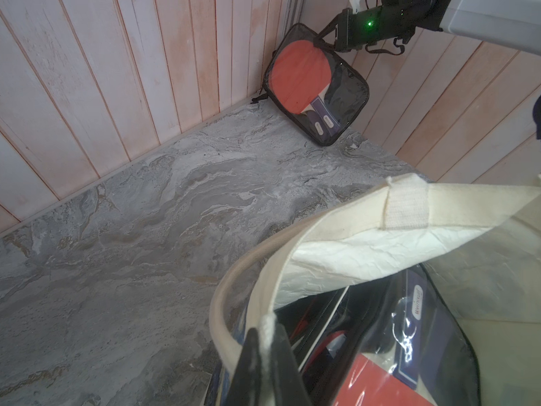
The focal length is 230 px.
Of point (x=280, y=145) and point (x=126, y=133), the one sitting further away is point (x=280, y=145).
Judging by eye, point (x=154, y=98) is 46.3 centimetres from the camera.
Measured from the camera, point (x=183, y=102) is 52.1 centimetres away.
Seen from the camera, point (x=31, y=209) lies at a depth of 38.8 centimetres.
Between point (x=130, y=179) and point (x=234, y=153), the nearer to the camera turns out to be point (x=130, y=179).
The 3D distance between point (x=154, y=98) and point (x=31, y=209) comes to 28.5 centimetres.
From point (x=234, y=153) to point (x=183, y=102) it is 15.8 centimetres.
